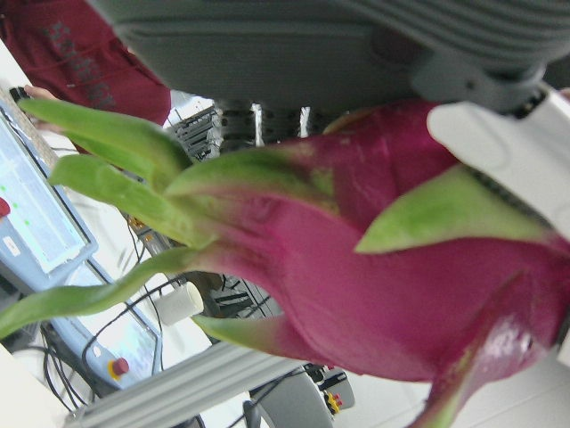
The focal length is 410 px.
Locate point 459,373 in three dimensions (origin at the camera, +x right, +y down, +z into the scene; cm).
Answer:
(3.8, 3.5, 9.0)

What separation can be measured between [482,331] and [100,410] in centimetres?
52.7

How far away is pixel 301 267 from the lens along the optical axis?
101 millimetres

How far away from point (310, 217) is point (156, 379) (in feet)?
1.57

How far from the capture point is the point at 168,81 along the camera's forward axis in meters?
0.09

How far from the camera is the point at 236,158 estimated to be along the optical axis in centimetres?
9.7

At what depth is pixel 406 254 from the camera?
0.297 feet

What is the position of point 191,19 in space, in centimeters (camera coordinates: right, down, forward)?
(-1.7, -3.5, 7.4)

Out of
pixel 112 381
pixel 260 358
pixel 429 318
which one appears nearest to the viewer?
pixel 429 318

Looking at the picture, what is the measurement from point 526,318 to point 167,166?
94 millimetres

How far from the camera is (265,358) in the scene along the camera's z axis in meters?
0.49

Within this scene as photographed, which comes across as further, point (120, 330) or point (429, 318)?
point (120, 330)

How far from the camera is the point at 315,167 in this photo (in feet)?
0.31

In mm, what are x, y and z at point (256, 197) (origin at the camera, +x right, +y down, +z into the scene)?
(-7, -4, 99)

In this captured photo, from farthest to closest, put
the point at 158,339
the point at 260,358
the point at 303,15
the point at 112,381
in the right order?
the point at 158,339 → the point at 112,381 → the point at 260,358 → the point at 303,15

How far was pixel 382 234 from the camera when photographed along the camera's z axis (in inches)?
3.43

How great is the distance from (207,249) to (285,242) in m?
0.02

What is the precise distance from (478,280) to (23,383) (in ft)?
1.75

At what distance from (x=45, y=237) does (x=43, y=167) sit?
0.15 m

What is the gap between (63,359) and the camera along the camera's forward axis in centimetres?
61.3

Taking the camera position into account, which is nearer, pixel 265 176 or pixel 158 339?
pixel 265 176

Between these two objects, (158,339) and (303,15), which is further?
(158,339)

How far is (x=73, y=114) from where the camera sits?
119 millimetres
